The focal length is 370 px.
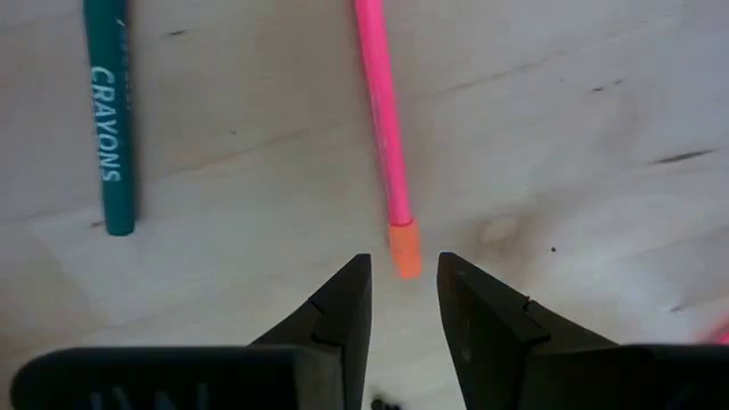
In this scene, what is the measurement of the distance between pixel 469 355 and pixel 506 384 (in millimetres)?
16

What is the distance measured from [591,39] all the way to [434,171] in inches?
2.57

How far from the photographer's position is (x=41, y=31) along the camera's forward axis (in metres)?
0.093

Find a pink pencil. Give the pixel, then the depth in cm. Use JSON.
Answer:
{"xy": [382, 114], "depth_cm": 11.5}

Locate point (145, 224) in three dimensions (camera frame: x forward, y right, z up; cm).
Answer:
(12.1, -7.4, -0.5)

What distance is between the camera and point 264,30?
0.102 metres

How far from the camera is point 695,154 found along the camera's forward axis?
146mm

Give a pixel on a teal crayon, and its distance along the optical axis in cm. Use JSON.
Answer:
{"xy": [111, 114], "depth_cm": 9.9}

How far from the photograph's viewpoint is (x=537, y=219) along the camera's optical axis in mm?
147

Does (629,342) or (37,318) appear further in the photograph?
(629,342)

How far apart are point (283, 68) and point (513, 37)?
71 millimetres

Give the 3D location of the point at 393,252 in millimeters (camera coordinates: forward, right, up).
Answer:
(142, 10, -17)

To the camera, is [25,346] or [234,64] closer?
[234,64]

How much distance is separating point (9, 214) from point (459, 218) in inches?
5.83

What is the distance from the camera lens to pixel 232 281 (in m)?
0.137

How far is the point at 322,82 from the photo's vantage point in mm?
111

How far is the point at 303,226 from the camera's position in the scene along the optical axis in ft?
0.431

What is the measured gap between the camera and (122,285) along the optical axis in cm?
13.0
